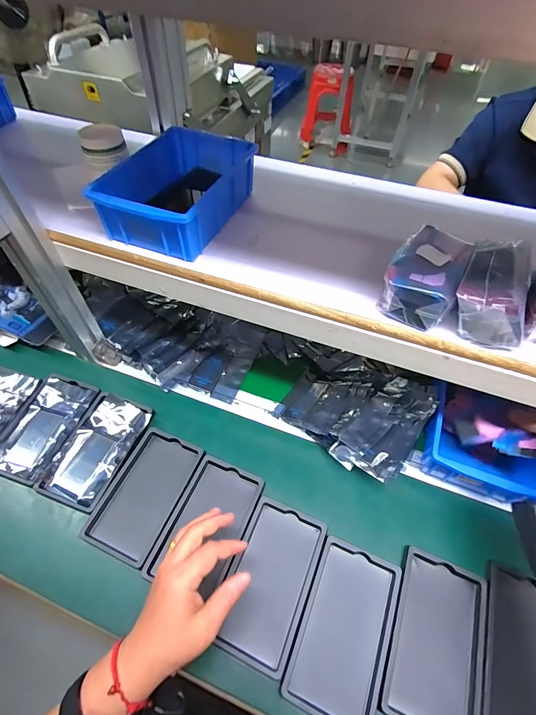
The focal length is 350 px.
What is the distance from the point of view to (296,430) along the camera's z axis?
52.9 cm

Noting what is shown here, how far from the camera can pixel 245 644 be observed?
0.381 m

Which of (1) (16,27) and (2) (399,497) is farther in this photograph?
(1) (16,27)

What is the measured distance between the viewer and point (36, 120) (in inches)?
26.53

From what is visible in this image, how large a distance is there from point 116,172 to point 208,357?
0.968 feet

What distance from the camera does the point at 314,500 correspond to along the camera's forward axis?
47.2 centimetres

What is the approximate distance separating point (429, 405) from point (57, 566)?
1.711 feet

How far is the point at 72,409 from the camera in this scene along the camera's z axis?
0.538 meters

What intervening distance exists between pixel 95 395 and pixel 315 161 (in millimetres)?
2547

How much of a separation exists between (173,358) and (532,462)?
53.4 centimetres

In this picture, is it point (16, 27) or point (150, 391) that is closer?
point (150, 391)

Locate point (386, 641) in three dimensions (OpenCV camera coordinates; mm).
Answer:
(127, 304, 378)

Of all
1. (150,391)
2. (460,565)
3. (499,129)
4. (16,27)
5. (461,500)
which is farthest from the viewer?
(16,27)

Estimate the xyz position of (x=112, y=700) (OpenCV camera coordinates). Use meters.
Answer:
(-0.130, 0.286, 0.294)

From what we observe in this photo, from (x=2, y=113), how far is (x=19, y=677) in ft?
4.195

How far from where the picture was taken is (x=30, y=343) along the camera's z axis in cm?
59.3

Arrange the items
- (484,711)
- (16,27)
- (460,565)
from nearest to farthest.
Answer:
(484,711) → (460,565) → (16,27)

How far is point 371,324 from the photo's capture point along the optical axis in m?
0.369

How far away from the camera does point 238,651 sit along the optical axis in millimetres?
376

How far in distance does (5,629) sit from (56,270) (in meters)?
1.072

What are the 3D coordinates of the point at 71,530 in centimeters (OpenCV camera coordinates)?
(-24.8, 21.8, 44.5)

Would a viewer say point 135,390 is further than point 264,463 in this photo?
Yes

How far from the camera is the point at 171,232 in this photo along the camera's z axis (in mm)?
381
